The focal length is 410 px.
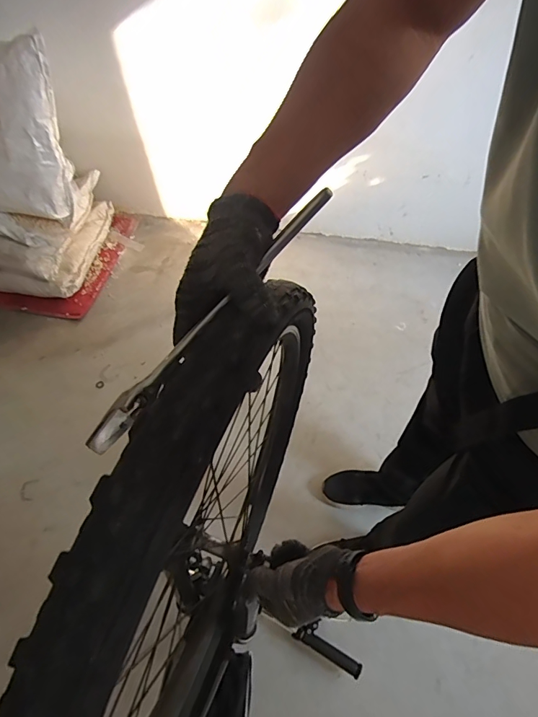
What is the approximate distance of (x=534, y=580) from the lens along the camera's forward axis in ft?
0.874

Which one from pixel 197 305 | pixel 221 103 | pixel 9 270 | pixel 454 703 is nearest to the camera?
pixel 197 305

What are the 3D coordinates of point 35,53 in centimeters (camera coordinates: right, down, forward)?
(-62.2, -81.4, 109.3)

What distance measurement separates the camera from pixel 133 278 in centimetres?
160.5

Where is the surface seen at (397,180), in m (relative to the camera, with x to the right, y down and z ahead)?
(0.446, -0.616, 1.421)

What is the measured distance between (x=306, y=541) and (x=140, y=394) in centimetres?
95.1

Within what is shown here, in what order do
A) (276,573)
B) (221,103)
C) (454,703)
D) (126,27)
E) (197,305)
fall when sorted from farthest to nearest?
1. (221,103)
2. (126,27)
3. (454,703)
4. (276,573)
5. (197,305)

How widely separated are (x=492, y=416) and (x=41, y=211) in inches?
55.30

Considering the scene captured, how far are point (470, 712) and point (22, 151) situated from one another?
190.6 cm

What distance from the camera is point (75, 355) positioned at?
1.404 m

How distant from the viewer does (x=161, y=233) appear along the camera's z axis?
5.684 feet

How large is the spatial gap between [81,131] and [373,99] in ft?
4.381

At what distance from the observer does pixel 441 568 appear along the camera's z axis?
1.054 feet

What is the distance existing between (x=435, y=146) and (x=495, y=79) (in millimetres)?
224

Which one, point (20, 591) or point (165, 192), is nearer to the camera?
point (20, 591)

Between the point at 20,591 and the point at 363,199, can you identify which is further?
the point at 363,199

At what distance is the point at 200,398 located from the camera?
24.4cm

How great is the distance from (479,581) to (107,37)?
157.6 cm

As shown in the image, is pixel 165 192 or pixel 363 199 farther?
pixel 165 192

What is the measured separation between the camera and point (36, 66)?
112.0 centimetres

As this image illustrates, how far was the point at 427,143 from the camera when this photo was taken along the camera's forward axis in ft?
4.338

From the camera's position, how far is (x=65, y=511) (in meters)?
1.162

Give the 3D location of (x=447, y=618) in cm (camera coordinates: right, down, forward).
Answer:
(14.0, 20.4, 32.2)
